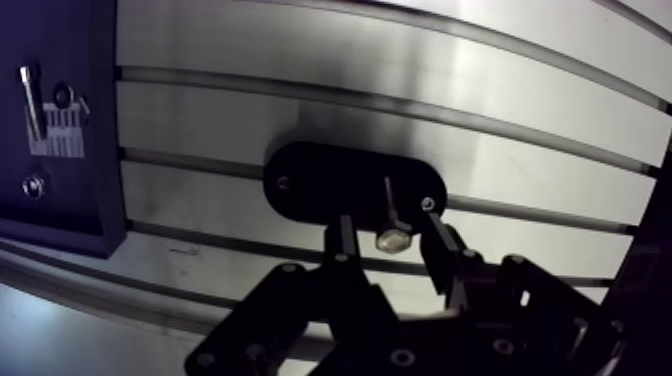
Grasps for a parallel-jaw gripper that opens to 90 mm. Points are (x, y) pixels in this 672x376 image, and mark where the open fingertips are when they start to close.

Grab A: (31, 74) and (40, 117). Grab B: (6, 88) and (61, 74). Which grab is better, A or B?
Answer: B

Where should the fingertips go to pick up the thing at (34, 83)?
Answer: [[20, 106], [52, 98]]

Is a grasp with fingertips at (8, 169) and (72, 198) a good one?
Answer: Yes

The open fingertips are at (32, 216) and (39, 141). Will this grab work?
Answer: No

